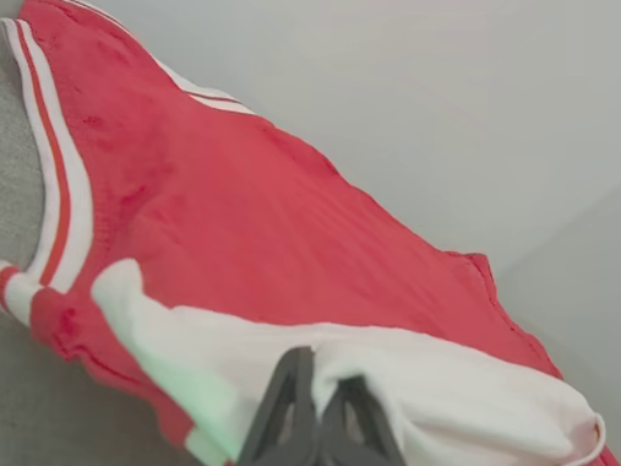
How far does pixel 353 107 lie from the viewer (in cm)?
60.3

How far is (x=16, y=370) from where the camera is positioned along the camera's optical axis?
0.160m

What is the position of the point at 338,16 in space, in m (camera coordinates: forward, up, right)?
(0.534, 0.189, 0.025)

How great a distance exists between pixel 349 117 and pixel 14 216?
448 millimetres

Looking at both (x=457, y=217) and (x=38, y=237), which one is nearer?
(x=38, y=237)

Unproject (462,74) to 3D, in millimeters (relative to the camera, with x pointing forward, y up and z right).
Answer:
(600, 157, 150)

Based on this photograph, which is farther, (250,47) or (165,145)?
(250,47)

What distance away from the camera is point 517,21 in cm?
57.0

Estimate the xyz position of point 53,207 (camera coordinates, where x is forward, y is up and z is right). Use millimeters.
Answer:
(208, 8, -88)

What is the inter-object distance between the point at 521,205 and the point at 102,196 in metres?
0.627

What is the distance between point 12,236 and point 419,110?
49.3 cm

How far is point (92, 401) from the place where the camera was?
169 millimetres

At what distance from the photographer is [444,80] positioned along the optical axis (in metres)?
0.600

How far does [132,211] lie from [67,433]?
9.8 centimetres

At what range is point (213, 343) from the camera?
124 millimetres

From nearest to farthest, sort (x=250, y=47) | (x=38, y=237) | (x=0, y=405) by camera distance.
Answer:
(x=0, y=405) < (x=38, y=237) < (x=250, y=47)

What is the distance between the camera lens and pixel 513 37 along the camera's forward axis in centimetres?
58.0

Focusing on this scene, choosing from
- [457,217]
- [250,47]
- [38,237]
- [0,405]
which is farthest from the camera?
[457,217]

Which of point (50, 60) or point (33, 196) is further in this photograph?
point (50, 60)

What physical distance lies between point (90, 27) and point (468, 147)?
0.456m

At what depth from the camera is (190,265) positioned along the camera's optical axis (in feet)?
0.775

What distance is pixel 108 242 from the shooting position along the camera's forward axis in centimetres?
21.6

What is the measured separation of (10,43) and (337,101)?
0.370 m
